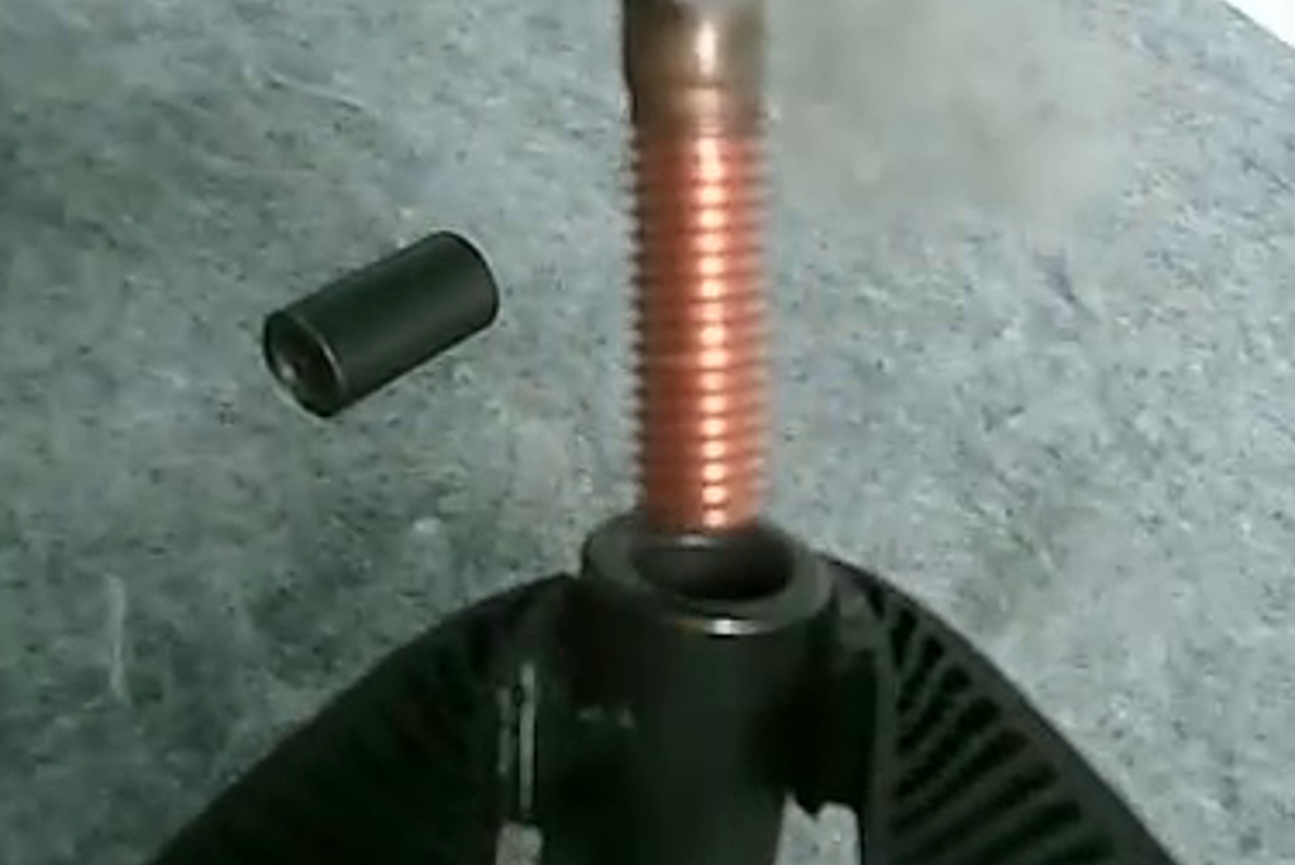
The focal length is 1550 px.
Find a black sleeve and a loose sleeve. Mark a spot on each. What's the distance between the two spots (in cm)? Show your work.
Black sleeve: at (669, 784), depth ≈ 11.5 cm
Loose sleeve: at (380, 322), depth ≈ 23.6 cm
Offset across the image ≈ 6.2 cm
Depth offset = 23.6 − 11.5 = 12.1 cm
Straight-line distance = √(offset across the image² + depth offset²) = √(6.2² + 12.1²) = 13.6 cm
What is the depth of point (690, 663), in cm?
11.1
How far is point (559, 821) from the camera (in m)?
0.119
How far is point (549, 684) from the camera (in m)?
0.114
